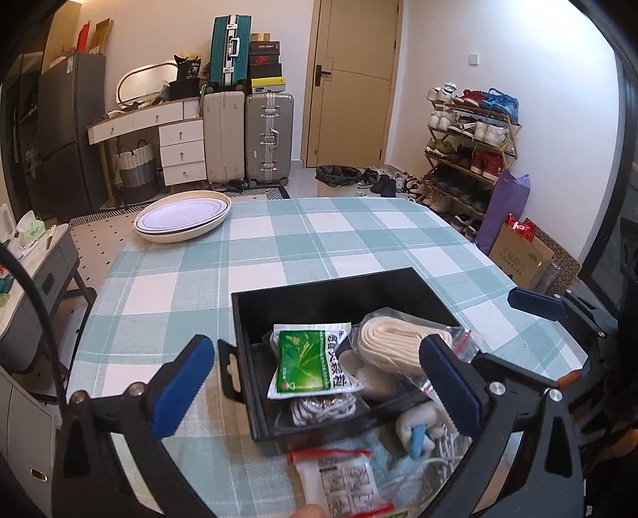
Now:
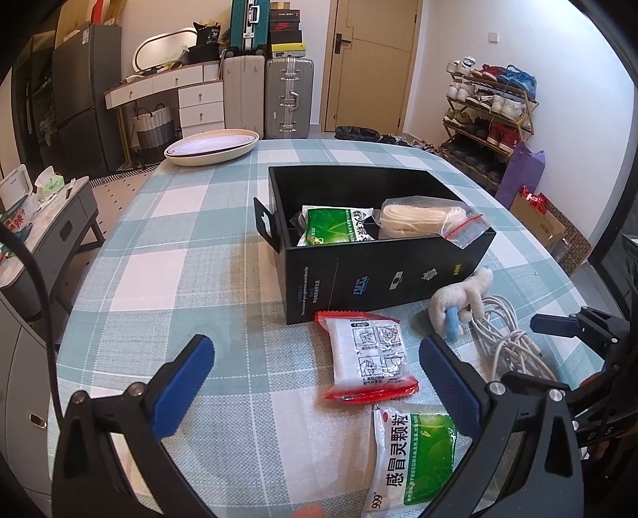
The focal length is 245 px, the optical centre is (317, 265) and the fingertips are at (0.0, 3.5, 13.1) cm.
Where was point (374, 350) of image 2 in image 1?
[342, 491]
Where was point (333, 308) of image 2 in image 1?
[306, 447]
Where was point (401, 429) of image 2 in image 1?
out of view
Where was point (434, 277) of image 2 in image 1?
[405, 398]
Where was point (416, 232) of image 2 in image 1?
[395, 368]
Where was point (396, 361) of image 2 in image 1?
[363, 498]
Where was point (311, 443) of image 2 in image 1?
out of view
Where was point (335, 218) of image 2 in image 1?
[308, 347]
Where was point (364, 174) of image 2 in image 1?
[341, 285]
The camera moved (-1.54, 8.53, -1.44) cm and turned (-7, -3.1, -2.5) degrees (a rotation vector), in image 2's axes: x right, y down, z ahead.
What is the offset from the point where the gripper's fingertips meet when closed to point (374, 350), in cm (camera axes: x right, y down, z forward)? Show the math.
Match in image 1: (342, 491)
Lens distortion: too large to triangulate
Depth ≈ 13.9 cm
Right of the camera ≈ 3.4 cm
Down from the camera ≈ 5.2 cm
From the fingertips = (right, down, depth) − fingertips = (3.4, 5.2, 13.9) − (0.0, 3.5, 13.1) = (3.4, 1.7, 0.8) cm
Between the fingers? no
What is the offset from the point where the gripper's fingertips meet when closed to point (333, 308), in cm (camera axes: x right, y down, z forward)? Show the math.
Match in image 1: (306, 447)
Lens distortion: too large to triangulate
Depth ≈ 17.6 cm
Right of the camera = (x − centre x) × depth / focal length = (333 − 317) × 17.6 / 245 = 1.1 cm
Down from the camera = (y − centre y) × depth / focal length = (308 − 265) × 17.6 / 245 = 3.1 cm
From the fingertips = (right, down, depth) − fingertips = (1.1, 3.1, 17.6) − (0.0, 3.5, 13.1) = (1.1, -0.4, 4.5) cm
Between the fingers? no
